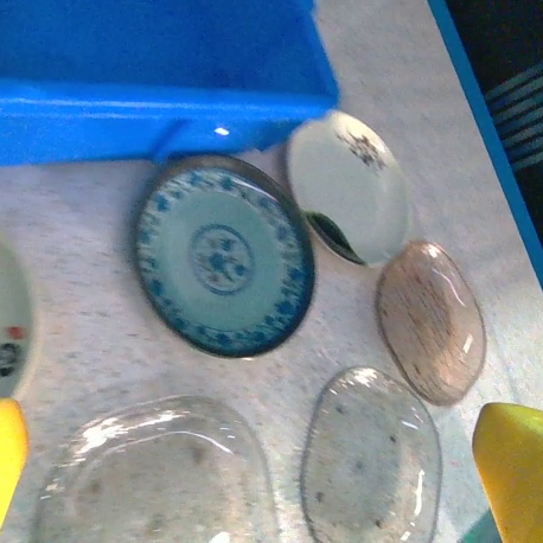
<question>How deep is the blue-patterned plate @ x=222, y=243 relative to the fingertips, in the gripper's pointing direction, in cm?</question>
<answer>24.3 centimeters in the pointing direction.</answer>
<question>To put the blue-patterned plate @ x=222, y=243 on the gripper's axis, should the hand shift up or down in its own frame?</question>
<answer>Move the gripper down.</answer>
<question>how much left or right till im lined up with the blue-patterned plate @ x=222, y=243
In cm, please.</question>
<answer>It comes to 2.0 centimeters to the left.</answer>
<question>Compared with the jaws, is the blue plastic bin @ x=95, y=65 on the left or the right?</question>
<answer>Confirmed: left.</answer>
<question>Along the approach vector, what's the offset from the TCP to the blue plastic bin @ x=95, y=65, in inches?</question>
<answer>Something like 11.0 inches.</answer>
